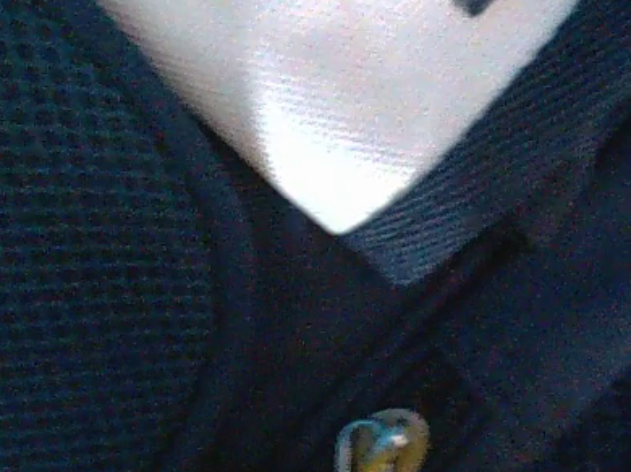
The camera's distance to the spot at pixel (533, 170) comes out to 8 cm.
From the viewpoint of this photo, the spot at pixel (292, 54) is 7 cm away.
The z-distance from the camera to the spot at pixel (232, 154) is 8 cm.
The camera's distance to the spot at pixel (393, 254) comes out to 8 cm.
The direct distance between the spot at pixel (83, 215) and the spot at pixel (413, 212) works out to 4 cm.
Looking through the camera, the spot at pixel (413, 212) is about 8 cm away.
From the spot at pixel (292, 54) to the spot at pixel (393, 254) it is 3 cm.
